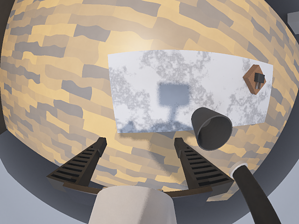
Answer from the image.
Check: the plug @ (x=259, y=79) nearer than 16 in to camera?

Yes.

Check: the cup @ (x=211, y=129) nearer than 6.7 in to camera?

No.

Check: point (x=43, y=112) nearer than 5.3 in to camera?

No.

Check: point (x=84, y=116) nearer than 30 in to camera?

Yes.

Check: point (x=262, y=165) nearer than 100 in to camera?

Yes.

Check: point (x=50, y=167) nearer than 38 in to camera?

No.

